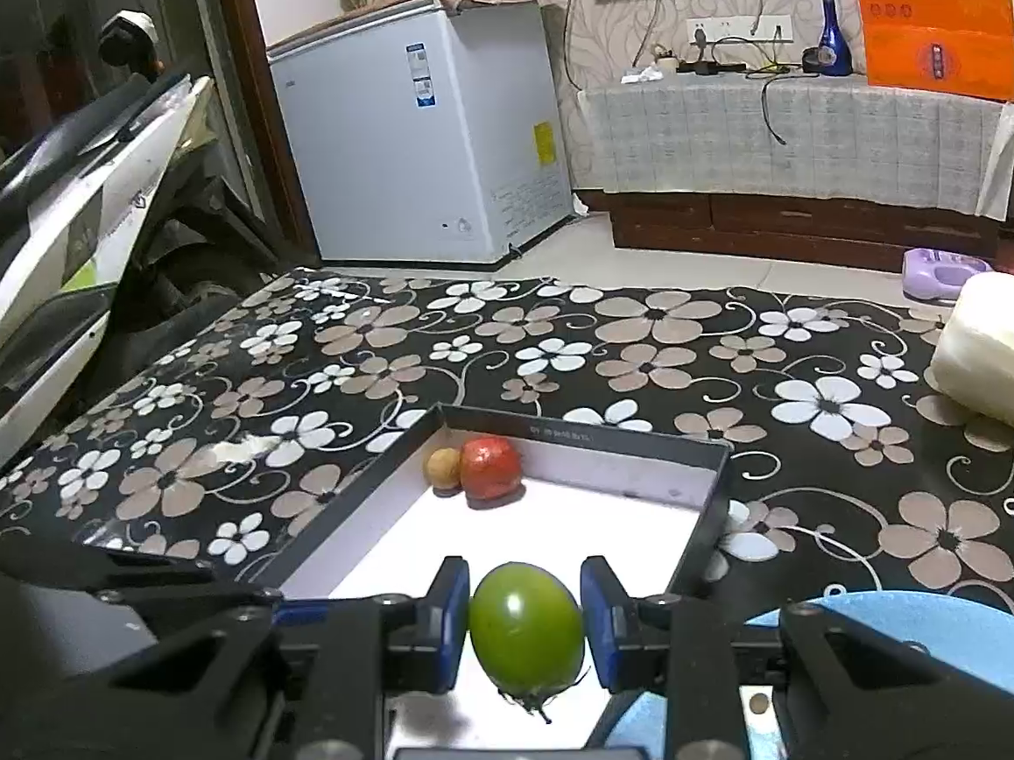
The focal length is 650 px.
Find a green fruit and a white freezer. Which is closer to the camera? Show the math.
Green fruit: at (522, 618), depth ≈ 12.5 cm
White freezer: at (420, 116), depth ≈ 176.0 cm
Compare the depths: 12.5 < 176.0
Answer: green fruit
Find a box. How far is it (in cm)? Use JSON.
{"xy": [936, 10], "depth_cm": 106.4}
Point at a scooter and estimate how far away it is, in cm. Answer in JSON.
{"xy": [99, 247], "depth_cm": 96.7}
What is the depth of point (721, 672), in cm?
7.2
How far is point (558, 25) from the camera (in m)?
1.99
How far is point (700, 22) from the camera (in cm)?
174.9
